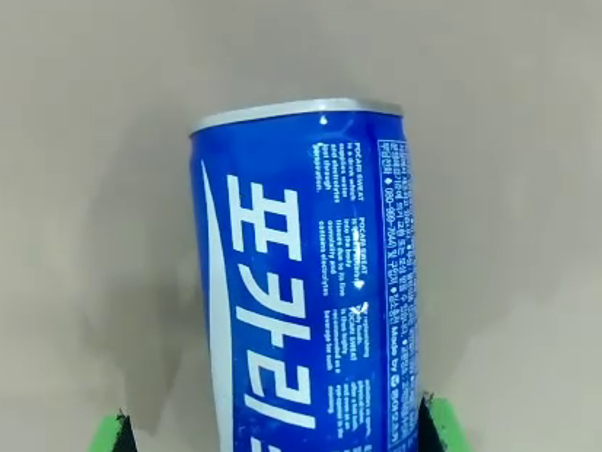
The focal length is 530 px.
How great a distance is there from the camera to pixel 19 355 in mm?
142

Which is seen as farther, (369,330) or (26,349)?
(26,349)

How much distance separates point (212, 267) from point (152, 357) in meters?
0.051

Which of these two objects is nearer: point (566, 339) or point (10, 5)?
point (10, 5)

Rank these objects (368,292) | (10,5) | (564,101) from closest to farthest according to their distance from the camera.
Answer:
(368,292) → (10,5) → (564,101)

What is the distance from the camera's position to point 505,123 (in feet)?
0.503

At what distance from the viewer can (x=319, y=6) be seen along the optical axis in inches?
5.71

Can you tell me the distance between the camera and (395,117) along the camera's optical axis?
113mm

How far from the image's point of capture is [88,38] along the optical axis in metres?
0.138

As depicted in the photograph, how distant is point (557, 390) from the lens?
0.531 ft

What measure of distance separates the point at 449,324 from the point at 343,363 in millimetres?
62

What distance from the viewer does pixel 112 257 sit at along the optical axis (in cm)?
14.3

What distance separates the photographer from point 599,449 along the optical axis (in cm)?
16.7

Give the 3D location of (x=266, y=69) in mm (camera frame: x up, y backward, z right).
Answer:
(44, -145, -9)

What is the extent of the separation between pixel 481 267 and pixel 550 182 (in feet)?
0.118

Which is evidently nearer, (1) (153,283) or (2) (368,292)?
(2) (368,292)

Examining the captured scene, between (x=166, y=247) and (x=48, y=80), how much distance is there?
0.199 ft

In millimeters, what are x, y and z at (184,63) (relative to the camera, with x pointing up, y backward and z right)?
(46, -142, -32)

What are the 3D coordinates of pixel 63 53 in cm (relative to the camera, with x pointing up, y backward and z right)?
(5.1, -13.8, -6.8)

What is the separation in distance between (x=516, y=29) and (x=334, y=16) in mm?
59

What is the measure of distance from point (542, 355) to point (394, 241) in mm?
88

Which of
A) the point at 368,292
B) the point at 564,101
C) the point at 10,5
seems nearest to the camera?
the point at 368,292

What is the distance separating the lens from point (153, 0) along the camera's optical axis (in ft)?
0.458
